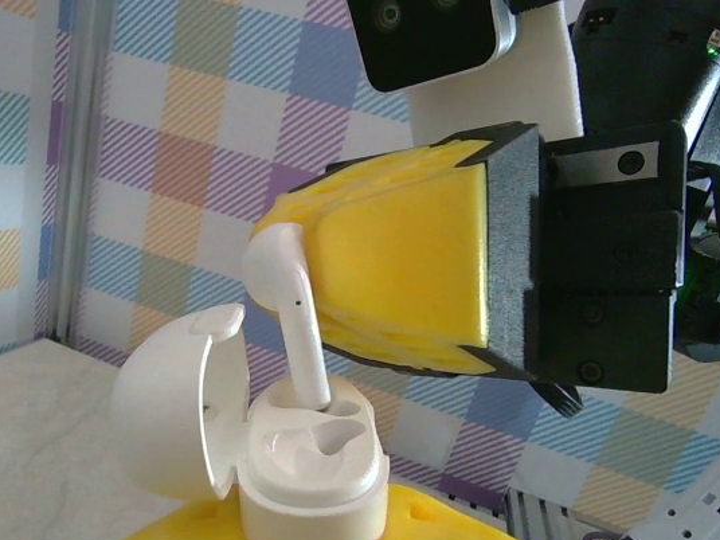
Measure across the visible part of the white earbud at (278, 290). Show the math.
Real span ≈ 3.0 cm
Edges: (266, 227), (300, 405)
Span in pixels = √((300 - 266)² + (405 - 227)²) = 181 px
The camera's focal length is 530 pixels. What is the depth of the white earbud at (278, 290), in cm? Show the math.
Depth = focal length × real span / span in pixels = 530 × 3.0 / 181 = 8.8 cm
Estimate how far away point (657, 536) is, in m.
0.380
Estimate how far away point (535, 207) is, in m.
0.116
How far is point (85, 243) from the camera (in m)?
0.822
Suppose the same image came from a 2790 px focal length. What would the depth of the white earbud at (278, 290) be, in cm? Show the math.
Depth = focal length × real span / span in pixels = 2790 × 3.0 / 181 = 46.2 cm
